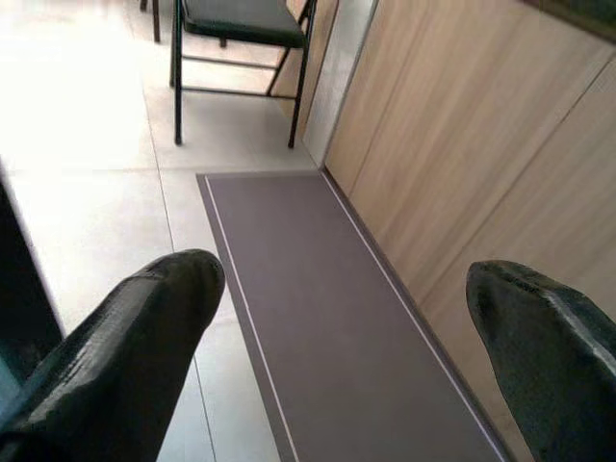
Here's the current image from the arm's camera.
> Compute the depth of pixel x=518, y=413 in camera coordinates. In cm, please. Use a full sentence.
Pixel x=518, y=413 sits 8.2 centimeters from the camera.
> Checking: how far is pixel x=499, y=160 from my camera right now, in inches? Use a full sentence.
Relative to the camera, pixel x=499, y=160 sits at a depth of 32.6 inches.
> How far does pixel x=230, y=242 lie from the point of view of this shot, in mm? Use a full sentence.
The estimated depth of pixel x=230, y=242 from the camera is 1096 millimeters.
